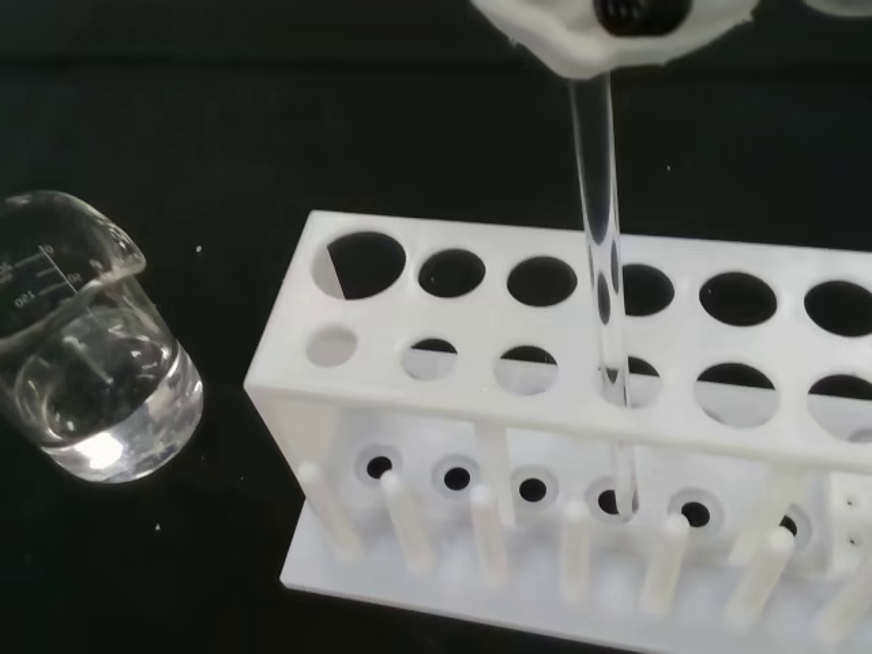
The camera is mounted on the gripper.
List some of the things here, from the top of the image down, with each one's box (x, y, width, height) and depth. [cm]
glass beaker: [0, 191, 203, 291], 30.9 cm
white test tube rack: [245, 211, 627, 443], 32.4 cm

